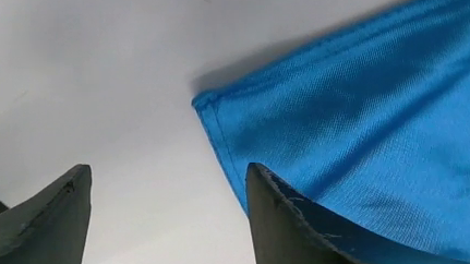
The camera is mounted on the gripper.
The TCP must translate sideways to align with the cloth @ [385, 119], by 9 centimetres right.
